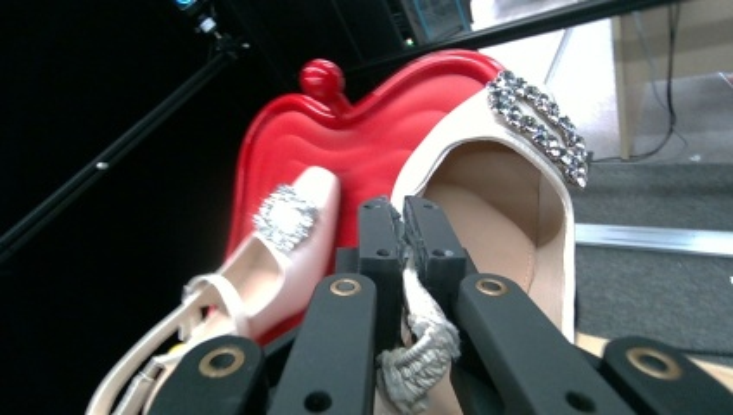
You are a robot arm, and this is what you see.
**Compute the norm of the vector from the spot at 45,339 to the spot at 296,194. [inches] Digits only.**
41.7

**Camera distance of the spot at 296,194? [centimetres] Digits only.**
27.8

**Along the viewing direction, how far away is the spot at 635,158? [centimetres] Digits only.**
144.3

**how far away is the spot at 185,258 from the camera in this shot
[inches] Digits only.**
46.9

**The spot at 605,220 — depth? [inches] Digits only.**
52.2

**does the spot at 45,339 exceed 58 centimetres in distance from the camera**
yes

